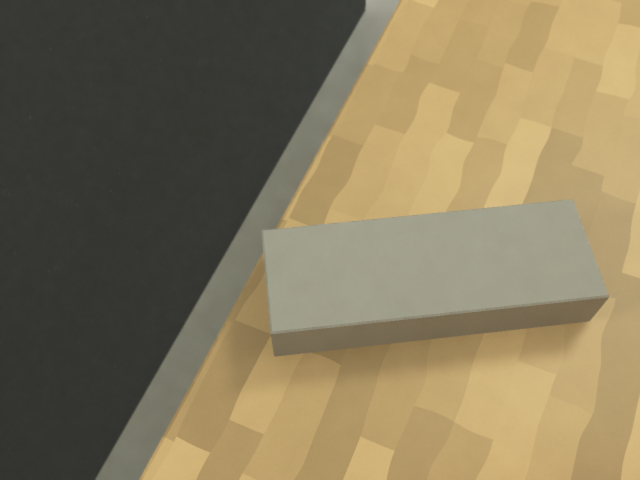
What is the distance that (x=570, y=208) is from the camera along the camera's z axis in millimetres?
367

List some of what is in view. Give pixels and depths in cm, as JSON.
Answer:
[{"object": "block", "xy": [429, 277], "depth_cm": 34.6}]

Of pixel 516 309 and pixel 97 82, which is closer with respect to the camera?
pixel 516 309

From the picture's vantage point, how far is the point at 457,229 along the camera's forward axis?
360mm

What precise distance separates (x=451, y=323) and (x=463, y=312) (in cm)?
1.2

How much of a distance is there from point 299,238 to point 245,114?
2.879 ft

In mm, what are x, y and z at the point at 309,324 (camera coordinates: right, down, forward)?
(-5, 41, 333)

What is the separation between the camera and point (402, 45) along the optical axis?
18.60 inches

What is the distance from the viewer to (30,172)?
2.300ft

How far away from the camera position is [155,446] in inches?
45.78

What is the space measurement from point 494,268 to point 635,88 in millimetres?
194

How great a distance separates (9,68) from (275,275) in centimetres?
41.4

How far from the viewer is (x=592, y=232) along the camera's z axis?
396 millimetres

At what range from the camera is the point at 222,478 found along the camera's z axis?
1.068ft

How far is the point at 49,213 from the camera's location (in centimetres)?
75.6

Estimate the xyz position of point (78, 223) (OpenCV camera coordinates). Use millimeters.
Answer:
(-285, -19, 818)

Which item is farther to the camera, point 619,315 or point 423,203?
point 423,203
